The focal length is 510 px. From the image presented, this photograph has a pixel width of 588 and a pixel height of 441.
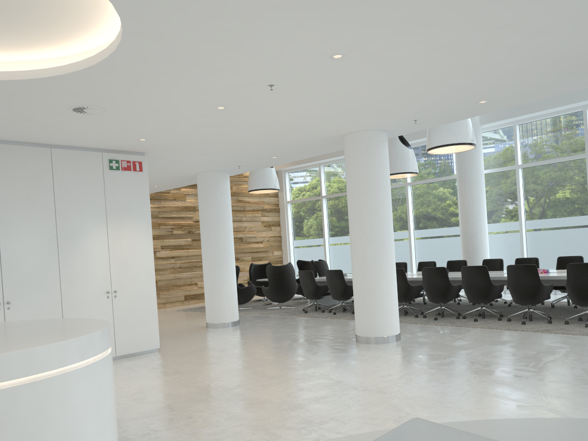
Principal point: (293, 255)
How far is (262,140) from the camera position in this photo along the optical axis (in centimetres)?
762

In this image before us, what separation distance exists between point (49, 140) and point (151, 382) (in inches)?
137

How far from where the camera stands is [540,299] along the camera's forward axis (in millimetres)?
8094

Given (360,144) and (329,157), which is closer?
(360,144)

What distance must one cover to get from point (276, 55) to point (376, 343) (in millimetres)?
4445

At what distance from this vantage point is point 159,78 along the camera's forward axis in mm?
4729

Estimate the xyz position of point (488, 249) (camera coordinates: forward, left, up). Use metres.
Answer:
(12.90, -4.93, 0.16)

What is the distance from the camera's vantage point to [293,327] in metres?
9.58

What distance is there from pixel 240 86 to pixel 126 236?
3527 millimetres

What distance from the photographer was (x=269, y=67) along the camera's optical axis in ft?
15.2

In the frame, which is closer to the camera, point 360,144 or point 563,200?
point 360,144

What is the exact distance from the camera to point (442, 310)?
9377mm

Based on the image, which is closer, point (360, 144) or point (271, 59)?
point (271, 59)

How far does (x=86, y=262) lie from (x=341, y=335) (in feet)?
13.3

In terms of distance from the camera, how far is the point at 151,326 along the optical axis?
7859 mm

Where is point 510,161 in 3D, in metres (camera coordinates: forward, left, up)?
(12.94, -5.51, 2.41)

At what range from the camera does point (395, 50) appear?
441 centimetres

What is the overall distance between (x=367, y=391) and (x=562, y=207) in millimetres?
9454

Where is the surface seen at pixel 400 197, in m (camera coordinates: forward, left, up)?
(15.24, -3.19, 1.75)

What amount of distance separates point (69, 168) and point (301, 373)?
431 centimetres

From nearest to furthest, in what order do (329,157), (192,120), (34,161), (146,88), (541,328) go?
(146,88) → (192,120) → (34,161) → (541,328) → (329,157)

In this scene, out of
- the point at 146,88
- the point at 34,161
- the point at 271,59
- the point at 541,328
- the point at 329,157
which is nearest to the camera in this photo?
the point at 271,59

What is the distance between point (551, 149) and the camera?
1223 cm
